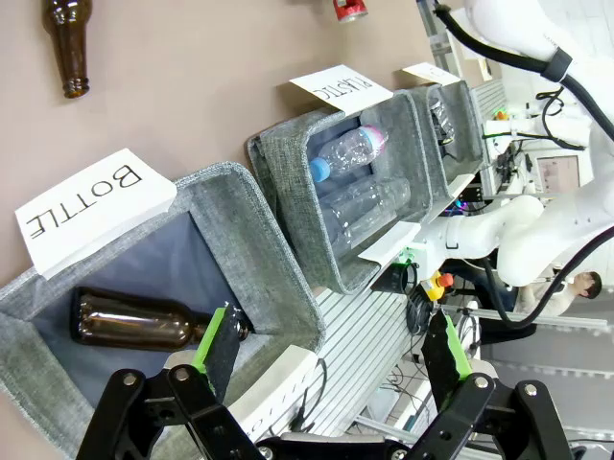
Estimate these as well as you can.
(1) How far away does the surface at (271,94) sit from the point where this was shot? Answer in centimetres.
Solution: 44.2 centimetres or so.
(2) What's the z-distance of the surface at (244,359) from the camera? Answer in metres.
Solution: 0.403 metres from the camera.
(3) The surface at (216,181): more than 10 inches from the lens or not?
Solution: yes
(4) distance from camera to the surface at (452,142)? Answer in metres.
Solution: That's 0.812 metres.
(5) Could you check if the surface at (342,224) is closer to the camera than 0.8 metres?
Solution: yes
